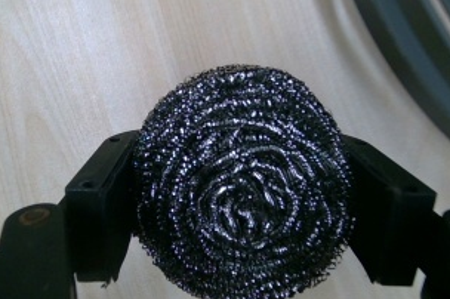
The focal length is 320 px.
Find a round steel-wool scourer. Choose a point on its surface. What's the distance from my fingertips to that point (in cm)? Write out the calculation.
Where the fingertips would meet: at (226, 147), depth ≈ 11.2 cm
Round steel-wool scourer: at (246, 221), depth ≈ 7.3 cm
Ahead = object depth - fingertip depth = 7.3 - 11.2 = -3.9 cm
Right of the fingertips ≈ 0.2 cm
Down from the fingertips ≈ 1.4 cm
Straight-line distance = √(ahead² + right² + down²) = √((-3.9)² + 0.2² + 1.4²) = 4.1 cm
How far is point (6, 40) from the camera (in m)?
0.157
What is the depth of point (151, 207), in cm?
7.7
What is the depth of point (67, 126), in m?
0.159
